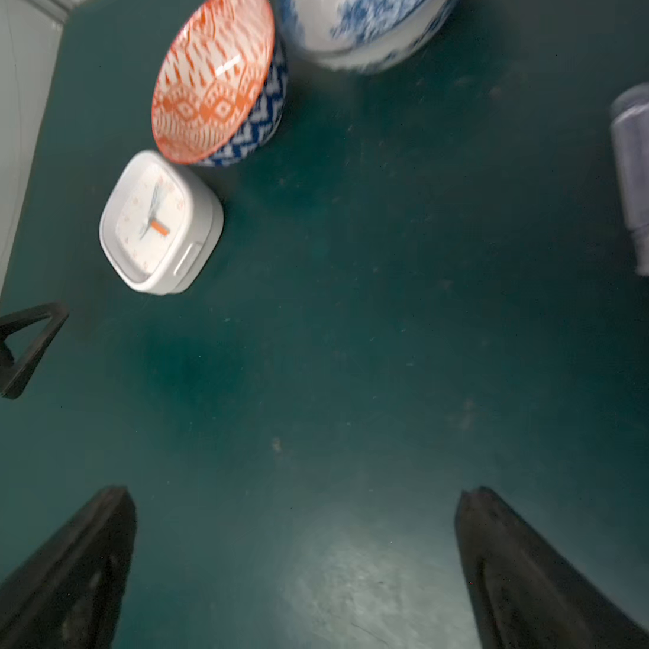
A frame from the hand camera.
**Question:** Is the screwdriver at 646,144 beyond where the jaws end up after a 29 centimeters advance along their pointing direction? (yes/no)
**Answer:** No.

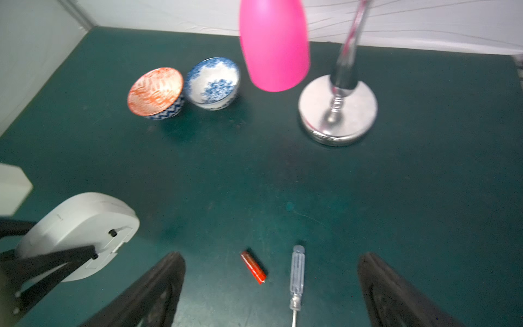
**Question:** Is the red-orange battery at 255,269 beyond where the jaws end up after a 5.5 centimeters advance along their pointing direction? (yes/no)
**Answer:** Yes.

